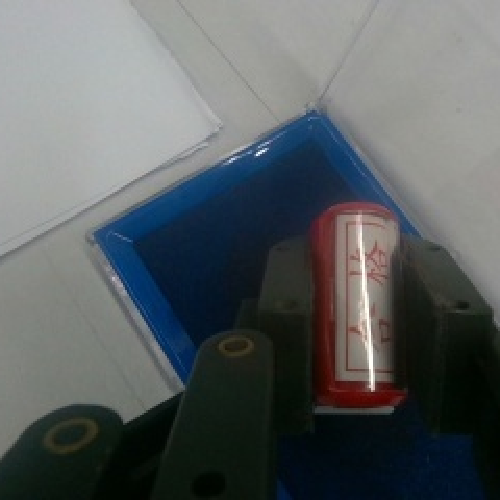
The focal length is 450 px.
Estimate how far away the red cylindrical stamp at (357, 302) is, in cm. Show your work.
Physical span ≈ 4.2 cm
Opposite edges: (355, 203), (360, 407)
Span in the image = √((360 − 355)² + (407 − 203)²) = 204 px
Depth = focal length × physical span / span in the image = 450 × 4.2 / 204 = 9.3 cm
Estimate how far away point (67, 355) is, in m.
0.135
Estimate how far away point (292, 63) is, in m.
0.178
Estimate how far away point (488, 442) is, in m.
0.070
